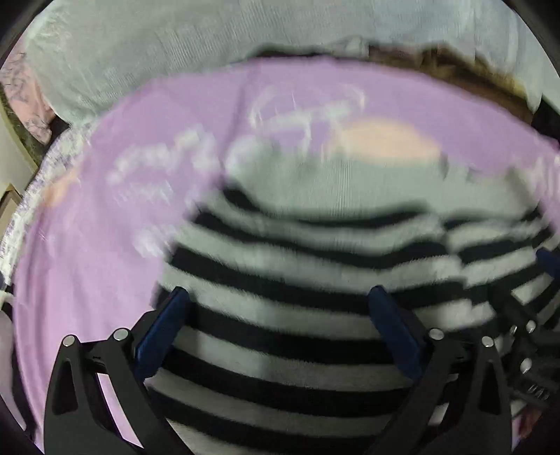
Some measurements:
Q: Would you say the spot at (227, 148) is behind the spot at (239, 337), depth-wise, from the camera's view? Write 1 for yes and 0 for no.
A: 1
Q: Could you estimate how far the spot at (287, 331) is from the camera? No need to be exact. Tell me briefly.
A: The spot at (287, 331) is at a depth of 11 cm.
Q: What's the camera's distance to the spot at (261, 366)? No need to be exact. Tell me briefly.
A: The distance from the camera to the spot at (261, 366) is 10 cm.
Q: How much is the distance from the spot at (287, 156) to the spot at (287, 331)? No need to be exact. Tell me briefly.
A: The estimated distance from the spot at (287, 331) to the spot at (287, 156) is 13 cm.
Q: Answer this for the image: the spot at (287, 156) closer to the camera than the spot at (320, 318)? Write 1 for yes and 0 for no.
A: 0
